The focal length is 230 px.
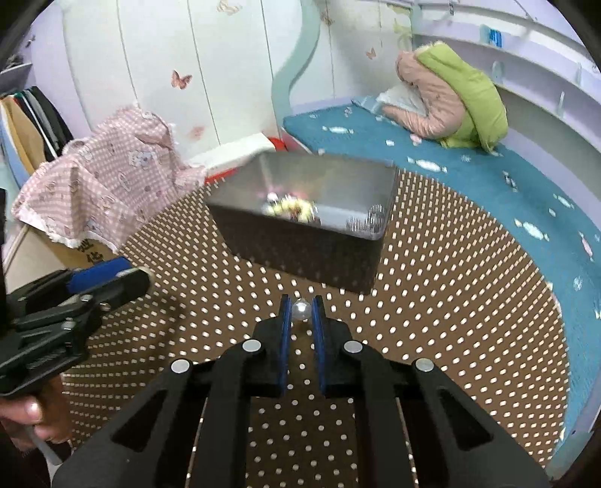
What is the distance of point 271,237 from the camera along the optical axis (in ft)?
0.572

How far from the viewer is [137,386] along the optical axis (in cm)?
13.7

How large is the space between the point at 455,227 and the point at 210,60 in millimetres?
1374

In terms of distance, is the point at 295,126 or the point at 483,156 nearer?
the point at 483,156

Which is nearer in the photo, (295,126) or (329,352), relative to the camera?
(329,352)

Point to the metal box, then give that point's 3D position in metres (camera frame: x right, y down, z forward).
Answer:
(301, 240), at (0.001, -0.003, 0.162)

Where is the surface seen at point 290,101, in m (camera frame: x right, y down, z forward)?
(-0.056, -0.882, 1.232)

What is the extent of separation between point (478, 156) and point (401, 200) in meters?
1.031

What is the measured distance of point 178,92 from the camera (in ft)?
3.137

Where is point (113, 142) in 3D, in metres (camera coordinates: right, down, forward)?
(-0.715, -0.393, 0.605)

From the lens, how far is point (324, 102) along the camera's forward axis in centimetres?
130.6

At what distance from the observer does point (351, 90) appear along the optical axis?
1293 millimetres

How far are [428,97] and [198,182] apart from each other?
48.17 inches

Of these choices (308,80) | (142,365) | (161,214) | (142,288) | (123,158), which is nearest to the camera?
(142,288)

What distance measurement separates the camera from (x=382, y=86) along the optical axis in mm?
1317

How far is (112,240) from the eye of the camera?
59.5cm

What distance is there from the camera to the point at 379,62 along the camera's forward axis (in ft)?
3.853

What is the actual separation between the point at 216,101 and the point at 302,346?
138.0cm
